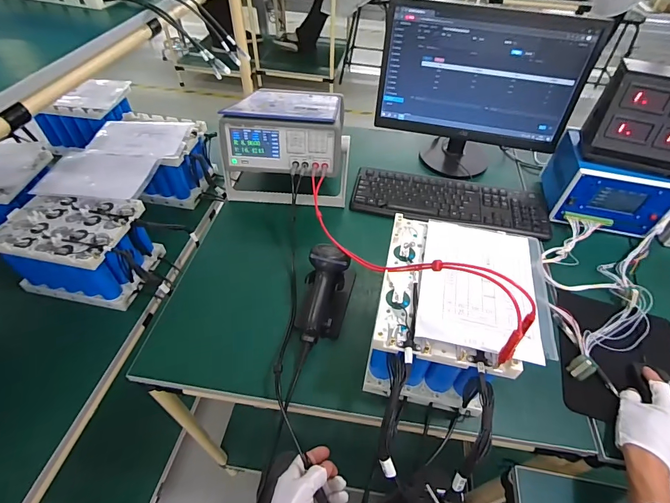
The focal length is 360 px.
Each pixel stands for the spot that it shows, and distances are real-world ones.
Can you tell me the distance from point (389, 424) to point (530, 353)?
0.617 ft

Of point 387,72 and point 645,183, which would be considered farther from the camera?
point 387,72

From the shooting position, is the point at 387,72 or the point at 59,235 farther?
the point at 387,72

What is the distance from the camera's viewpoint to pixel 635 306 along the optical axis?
2.097ft

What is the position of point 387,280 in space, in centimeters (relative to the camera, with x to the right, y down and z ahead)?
(7.3, 4.0, 50.1)

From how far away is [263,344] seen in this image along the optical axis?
0.658 meters

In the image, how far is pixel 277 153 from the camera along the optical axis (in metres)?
0.728

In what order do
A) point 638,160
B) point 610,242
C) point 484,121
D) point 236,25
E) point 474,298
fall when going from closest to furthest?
point 474,298 → point 638,160 → point 610,242 → point 484,121 → point 236,25

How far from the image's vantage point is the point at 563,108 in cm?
78.7

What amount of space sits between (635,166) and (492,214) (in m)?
0.277

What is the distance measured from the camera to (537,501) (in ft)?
1.704

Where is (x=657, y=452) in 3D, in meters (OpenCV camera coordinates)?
(0.421, 0.263, 0.457)

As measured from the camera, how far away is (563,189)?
77.3 cm

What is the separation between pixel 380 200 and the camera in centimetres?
82.2

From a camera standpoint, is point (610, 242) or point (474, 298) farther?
point (610, 242)

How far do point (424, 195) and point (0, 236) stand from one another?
861mm

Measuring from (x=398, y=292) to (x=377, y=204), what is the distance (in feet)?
1.157

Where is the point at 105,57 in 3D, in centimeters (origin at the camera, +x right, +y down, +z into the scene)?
(-36.9, -31.2, 59.7)

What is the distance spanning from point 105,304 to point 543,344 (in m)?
0.818

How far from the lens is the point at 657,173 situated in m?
0.694

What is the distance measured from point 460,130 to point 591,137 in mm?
279

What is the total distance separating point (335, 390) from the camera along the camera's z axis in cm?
54.8

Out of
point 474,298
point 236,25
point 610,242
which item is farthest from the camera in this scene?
point 236,25
